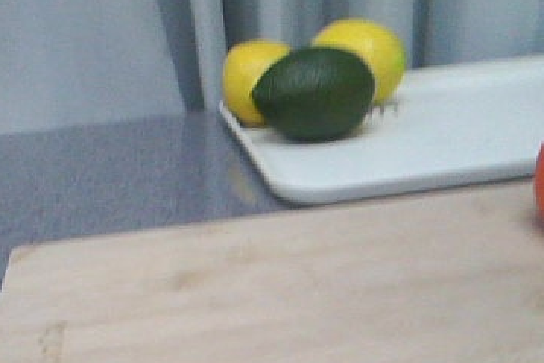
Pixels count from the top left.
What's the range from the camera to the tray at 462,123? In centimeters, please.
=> Roughly 55.3 centimeters from the viewpoint.
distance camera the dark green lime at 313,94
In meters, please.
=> The dark green lime at 313,94 sits about 0.507 meters away.
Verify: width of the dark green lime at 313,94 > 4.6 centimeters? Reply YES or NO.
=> YES
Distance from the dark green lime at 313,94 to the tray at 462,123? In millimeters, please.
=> roughly 125 millimeters
